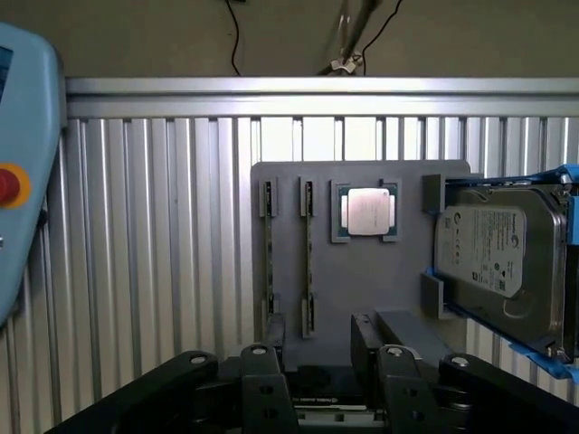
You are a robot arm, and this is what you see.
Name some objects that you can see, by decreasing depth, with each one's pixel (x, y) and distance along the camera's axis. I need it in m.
silver computer processor: [365, 212]; 0.322 m
silver computer processor: [500, 251]; 0.238 m

